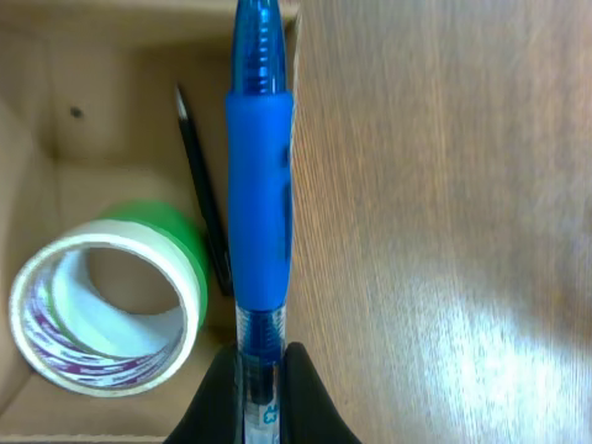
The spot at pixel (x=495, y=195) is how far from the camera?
That's 11 in.
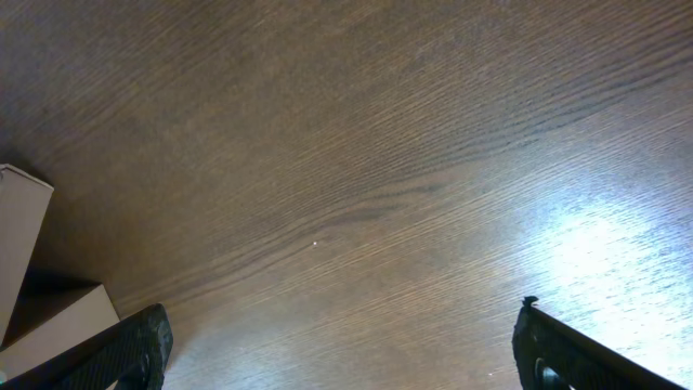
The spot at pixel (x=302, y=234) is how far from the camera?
That's 12 in.
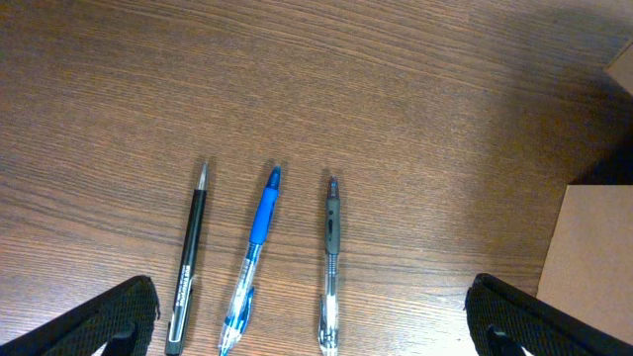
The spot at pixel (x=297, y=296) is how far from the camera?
That's 9 in.
